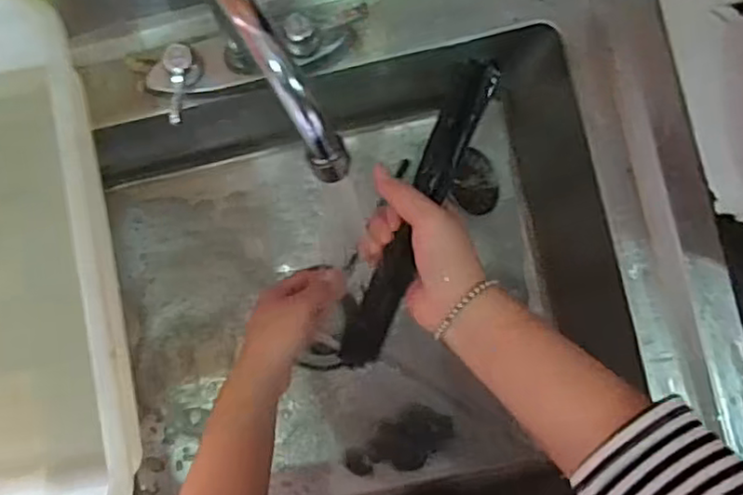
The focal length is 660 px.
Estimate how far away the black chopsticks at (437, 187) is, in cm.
48.3
